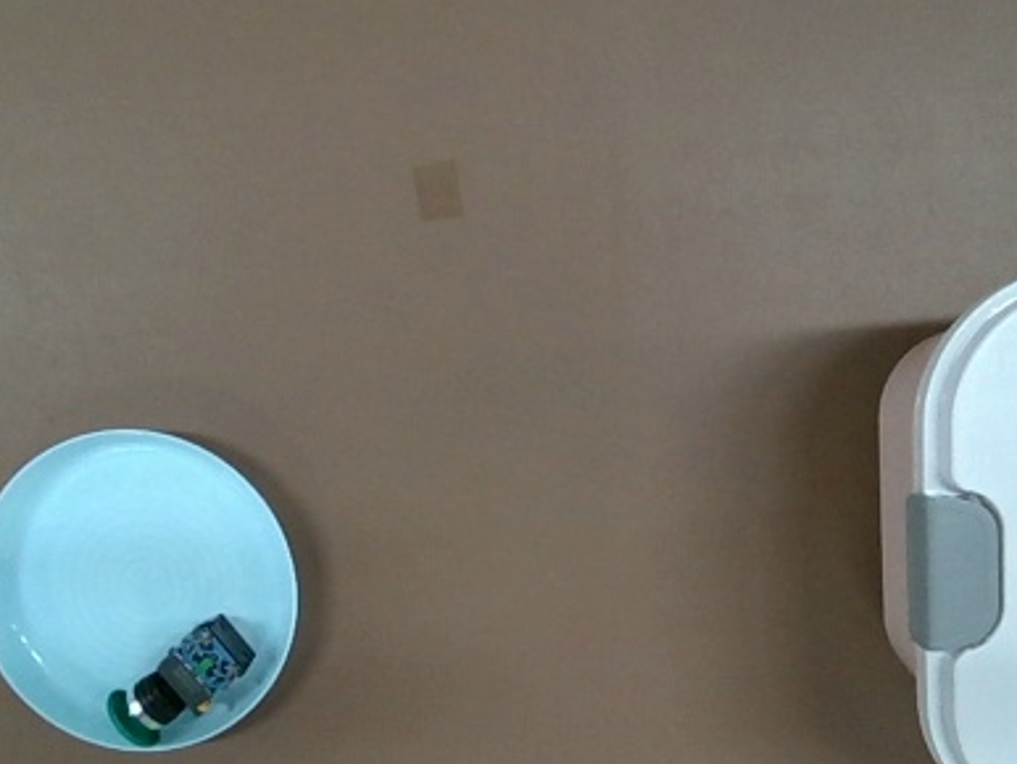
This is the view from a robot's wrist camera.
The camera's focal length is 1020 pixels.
- the light blue plate near (127, 536) breadth (cm): 18.5
